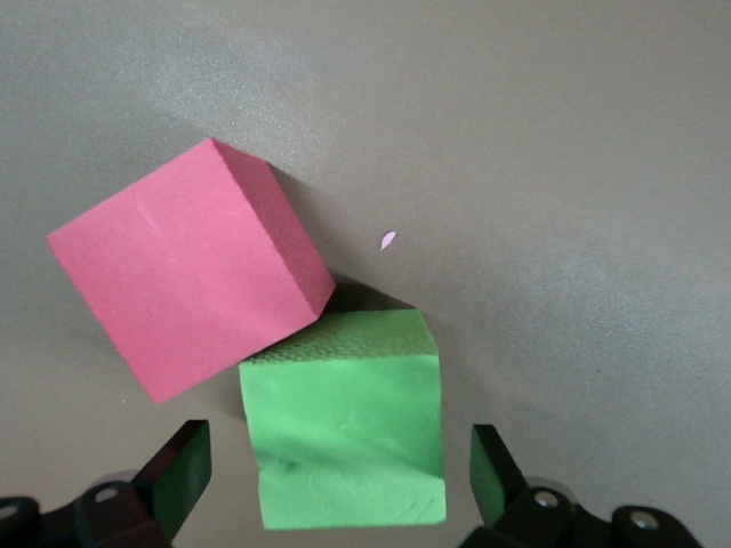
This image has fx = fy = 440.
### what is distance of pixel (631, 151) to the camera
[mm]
Roughly 179 millimetres

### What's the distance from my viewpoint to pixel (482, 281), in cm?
Roughly 18.9 centimetres

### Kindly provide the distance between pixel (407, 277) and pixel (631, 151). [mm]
Roughly 105 millimetres

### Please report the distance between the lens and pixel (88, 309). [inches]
Roughly 7.6 inches

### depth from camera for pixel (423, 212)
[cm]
Roughly 18.4 centimetres

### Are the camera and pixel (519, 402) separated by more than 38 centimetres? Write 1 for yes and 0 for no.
0

